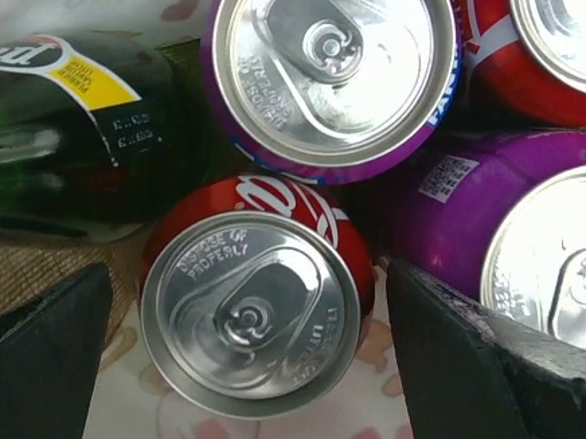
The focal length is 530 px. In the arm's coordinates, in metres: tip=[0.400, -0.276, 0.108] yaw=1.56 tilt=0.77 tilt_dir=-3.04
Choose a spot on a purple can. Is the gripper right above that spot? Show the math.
Purple can: pixel (331, 49)
Going straight down, the gripper lands at: (245, 269)
Error right in the image ~ 0.022 m
Error up in the image ~ 0.057 m
Image right, in the arm's axes = (cos(yaw), sin(yaw)) = (cos(1.56), sin(1.56)) = (0.011, 1.000)
Image up, in the arm's axes = (-sin(yaw), cos(yaw)) = (-1.000, 0.011)
Move = error right * image right + error up * image up = 0.022 * (0.011, 1.000) + 0.057 * (-1.000, 0.011) = (-0.057, 0.023) m
Goal = tip + move = (0.400, -0.276) + (-0.057, 0.023) = (0.343, -0.253) m
Distance to move = sqrt((-0.057)**2 + 0.023**2) = 0.061 m
Lined up (within 0.02 m)? 0.061 >= 0.02, so no
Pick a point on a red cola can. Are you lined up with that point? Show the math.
Red cola can: pixel (253, 308)
Going straight down, the gripper lands at: (245, 269)
Error right in the image ~ 0.004 m
Error up in the image ~ -0.005 m
Image right, in the arm's axes = (cos(yaw), sin(yaw)) = (cos(1.56), sin(1.56)) = (0.011, 1.000)
Image up, in the arm's axes = (-sin(yaw), cos(yaw)) = (-1.000, 0.011)
Move = error right * image right + error up * image up = 0.004 * (0.011, 1.000) + (-0.005) * (-1.000, 0.011) = (0.005, 0.004) m
Goal = tip + move = (0.400, -0.276) + (0.005, 0.004) = (0.405, -0.272) m
Distance to move = sqrt(0.005**2 + 0.004**2) = 0.006 m
Lined up (within 0.02 m)? 0.006 < 0.02, so yes
